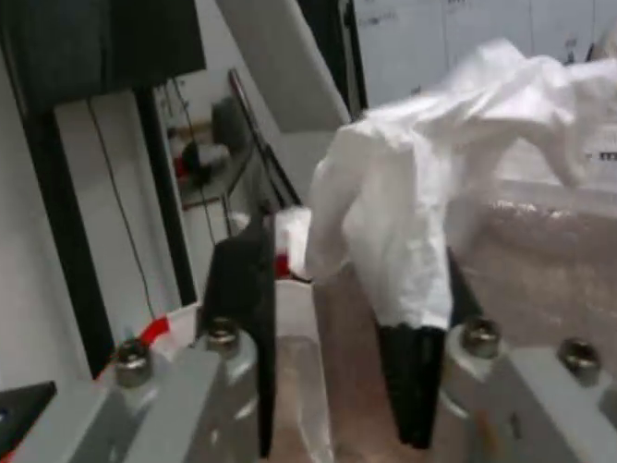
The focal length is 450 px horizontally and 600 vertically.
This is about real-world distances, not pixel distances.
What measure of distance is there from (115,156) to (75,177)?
20.8 centimetres

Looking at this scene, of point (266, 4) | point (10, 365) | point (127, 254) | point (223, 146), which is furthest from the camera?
point (223, 146)

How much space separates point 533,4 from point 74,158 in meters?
2.523

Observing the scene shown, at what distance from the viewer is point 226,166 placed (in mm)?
2210

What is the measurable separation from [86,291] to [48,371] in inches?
5.87

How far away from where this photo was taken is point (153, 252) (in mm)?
1336

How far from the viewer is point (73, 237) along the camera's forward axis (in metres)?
0.783

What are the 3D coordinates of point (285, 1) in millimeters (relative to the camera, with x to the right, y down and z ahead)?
(-73, -535, 1399)

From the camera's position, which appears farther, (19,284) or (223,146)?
(223,146)

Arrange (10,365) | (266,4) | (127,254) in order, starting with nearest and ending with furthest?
1. (10,365)
2. (127,254)
3. (266,4)

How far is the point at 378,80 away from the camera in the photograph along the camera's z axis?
2628mm

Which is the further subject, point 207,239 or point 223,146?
point 223,146

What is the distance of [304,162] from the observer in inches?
113.11

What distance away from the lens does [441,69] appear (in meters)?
2.589

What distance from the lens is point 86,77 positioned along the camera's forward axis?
76.0 cm

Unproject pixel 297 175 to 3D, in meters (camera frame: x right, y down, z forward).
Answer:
(-0.075, -0.271, 2.890)

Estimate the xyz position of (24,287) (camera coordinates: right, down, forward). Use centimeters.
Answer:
(-51.8, 7.7, 78.7)

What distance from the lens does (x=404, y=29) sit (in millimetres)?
2578

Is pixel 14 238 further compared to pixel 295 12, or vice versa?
pixel 295 12

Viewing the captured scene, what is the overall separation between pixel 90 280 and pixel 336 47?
1151 mm

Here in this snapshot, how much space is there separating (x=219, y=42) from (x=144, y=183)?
5.057 feet

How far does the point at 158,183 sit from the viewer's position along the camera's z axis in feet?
4.341

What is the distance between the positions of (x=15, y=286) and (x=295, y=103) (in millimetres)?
1174
